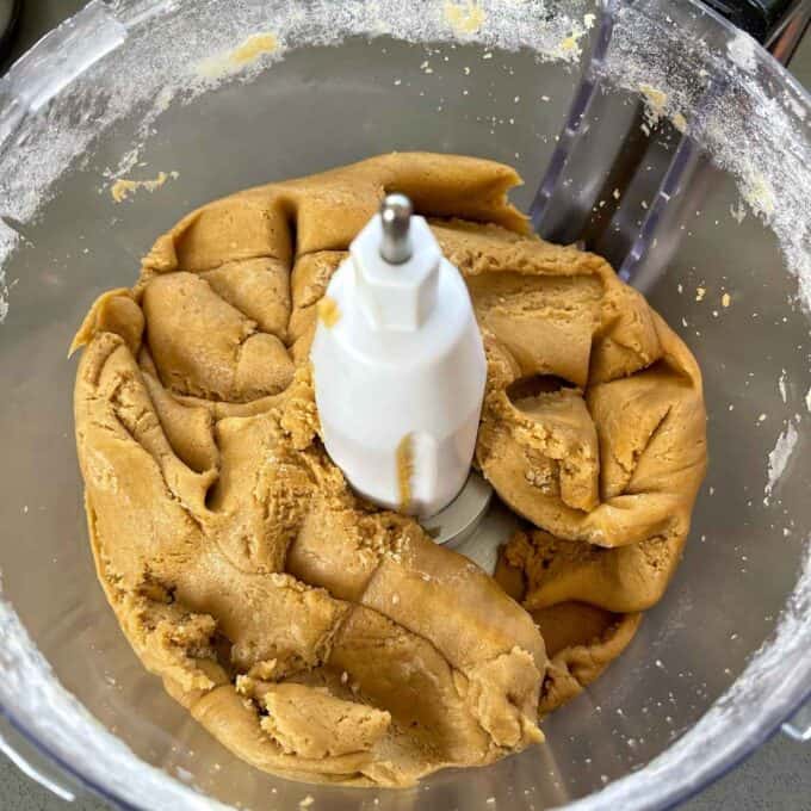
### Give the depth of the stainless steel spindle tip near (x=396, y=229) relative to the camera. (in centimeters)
31.3 centimeters

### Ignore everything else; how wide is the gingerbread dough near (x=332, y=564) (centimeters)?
17.7 centimeters

